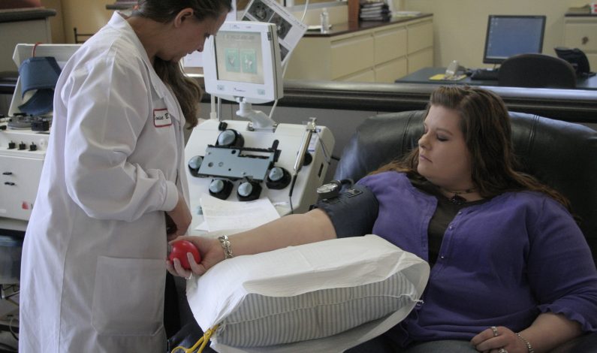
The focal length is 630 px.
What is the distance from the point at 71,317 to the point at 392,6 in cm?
474

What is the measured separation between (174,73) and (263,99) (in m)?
0.52

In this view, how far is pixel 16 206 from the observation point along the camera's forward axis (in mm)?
2137

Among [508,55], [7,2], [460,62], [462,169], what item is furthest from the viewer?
[460,62]

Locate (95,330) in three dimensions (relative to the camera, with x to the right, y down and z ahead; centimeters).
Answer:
(-45, 34, 139)

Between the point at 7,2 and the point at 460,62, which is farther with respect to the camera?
the point at 460,62

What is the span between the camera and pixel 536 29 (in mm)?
4445

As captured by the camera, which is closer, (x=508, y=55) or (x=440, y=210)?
(x=440, y=210)

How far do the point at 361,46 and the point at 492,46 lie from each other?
967mm

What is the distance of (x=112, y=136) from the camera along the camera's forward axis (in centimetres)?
124

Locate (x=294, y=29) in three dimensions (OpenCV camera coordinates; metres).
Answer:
(-0.01, -0.49, 2.11)

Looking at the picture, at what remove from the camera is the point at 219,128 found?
212 cm

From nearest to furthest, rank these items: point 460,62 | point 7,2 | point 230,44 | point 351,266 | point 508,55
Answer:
1. point 351,266
2. point 230,44
3. point 7,2
4. point 508,55
5. point 460,62

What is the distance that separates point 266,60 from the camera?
1.92m

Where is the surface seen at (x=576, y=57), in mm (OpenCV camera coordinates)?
(1633, -700, 3701)

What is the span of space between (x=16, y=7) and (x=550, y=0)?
15.6 feet

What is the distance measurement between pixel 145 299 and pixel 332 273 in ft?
1.53

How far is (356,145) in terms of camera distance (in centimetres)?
188

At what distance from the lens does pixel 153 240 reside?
55.6 inches

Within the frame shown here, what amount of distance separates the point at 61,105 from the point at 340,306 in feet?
2.32

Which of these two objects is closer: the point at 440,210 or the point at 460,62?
the point at 440,210

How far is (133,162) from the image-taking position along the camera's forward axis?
1333 mm

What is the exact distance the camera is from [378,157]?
1.84 metres
